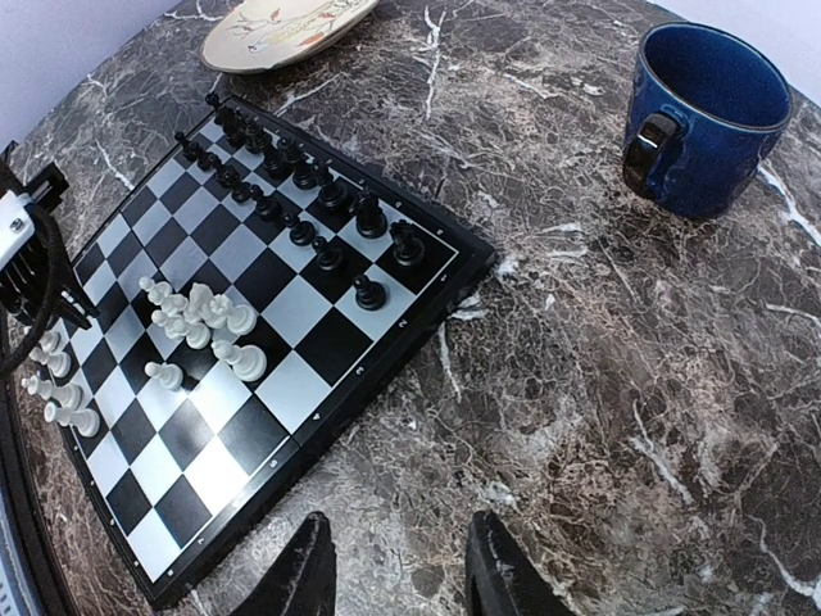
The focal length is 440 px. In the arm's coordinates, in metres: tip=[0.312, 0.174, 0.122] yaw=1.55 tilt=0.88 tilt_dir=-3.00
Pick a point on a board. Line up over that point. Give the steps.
Board: at (184, 467)
Spot straight below the gripper: (447, 511)
Error right in the image ≈ -0.144 m
Error up in the image ≈ 0.016 m
Image right, in the arm's axes = (cos(yaw), sin(yaw)) = (cos(1.55), sin(1.55)) = (0.021, 1.000)
Image up, in the arm's axes = (-sin(yaw), cos(yaw)) = (-1.000, 0.021)
Move = error right × image right + error up × image up = -0.144 × (0.021, 1.000) + 0.016 × (-1.000, 0.021) = (-0.019, -0.144) m
Goal = tip + move = (0.312, 0.174) + (-0.019, -0.144) = (0.293, 0.030) m
Distance to move = √((-0.019)² + (-0.144)²) = 0.145 m
Already lined up (within 0.02 m)? 0.145 ≥ 0.02, so no
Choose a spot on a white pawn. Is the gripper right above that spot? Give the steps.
White pawn: at (246, 359)
Spot straight below the gripper: (447, 511)
Error right in the image ≈ -0.101 m
Error up in the image ≈ 0.075 m
Image right, in the arm's axes = (cos(yaw), sin(yaw)) = (cos(1.55), sin(1.55)) = (0.021, 1.000)
Image up, in the arm's axes = (-sin(yaw), cos(yaw)) = (-1.000, 0.021)
Move = error right × image right + error up × image up = -0.101 × (0.021, 1.000) + 0.075 × (-1.000, 0.021) = (-0.077, -0.099) m
Goal = tip + move = (0.312, 0.174) + (-0.077, -0.099) = (0.235, 0.075) m
Distance to move = √((-0.077)² + (-0.099)²) = 0.125 m
Lined up (within 0.02 m)? 0.125 ≥ 0.02, so no
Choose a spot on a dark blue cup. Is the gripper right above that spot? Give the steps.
Dark blue cup: at (711, 105)
Spot straight below the gripper: (447, 511)
Error right in the image ≈ 0.186 m
Error up in the image ≈ 0.209 m
Image right, in the arm's axes = (cos(yaw), sin(yaw)) = (cos(1.55), sin(1.55)) = (0.021, 1.000)
Image up, in the arm's axes = (-sin(yaw), cos(yaw)) = (-1.000, 0.021)
Move = error right × image right + error up × image up = 0.186 × (0.021, 1.000) + 0.209 × (-1.000, 0.021) = (-0.205, 0.190) m
Goal = tip + move = (0.312, 0.174) + (-0.205, 0.190) = (0.107, 0.364) m
Distance to move = √((-0.205)² + 0.190²) = 0.280 m
Lined up (within 0.02 m)? 0.280 ≥ 0.02, so no
